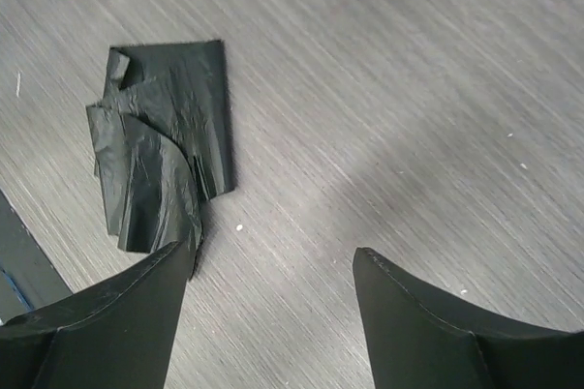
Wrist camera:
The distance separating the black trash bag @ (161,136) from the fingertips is 0.215m.
